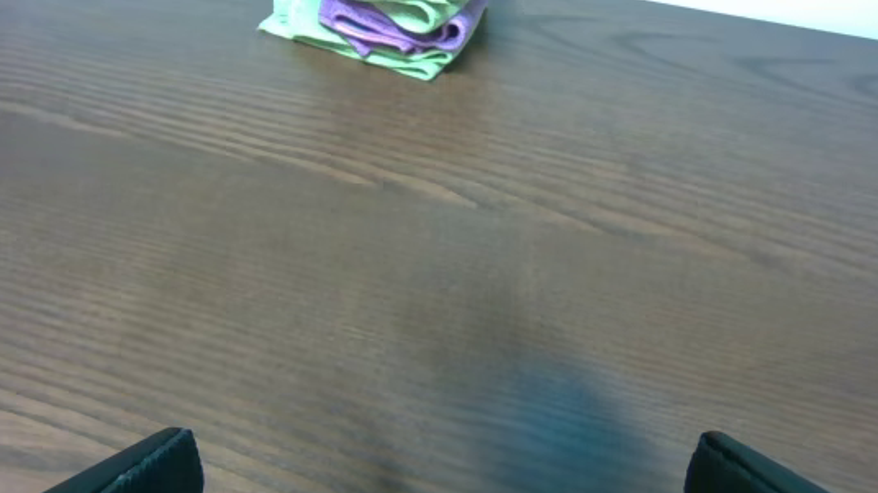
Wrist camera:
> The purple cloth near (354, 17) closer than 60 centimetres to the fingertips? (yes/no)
Yes
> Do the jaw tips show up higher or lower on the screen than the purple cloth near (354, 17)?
Lower
